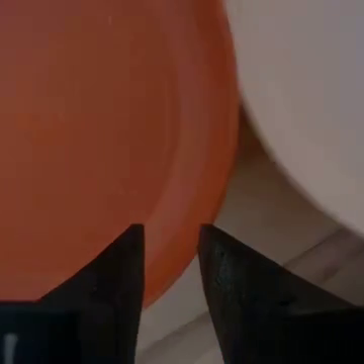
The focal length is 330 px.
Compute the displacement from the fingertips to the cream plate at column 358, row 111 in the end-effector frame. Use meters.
Right by 0.058m, up by 0.042m, forward by 0.011m
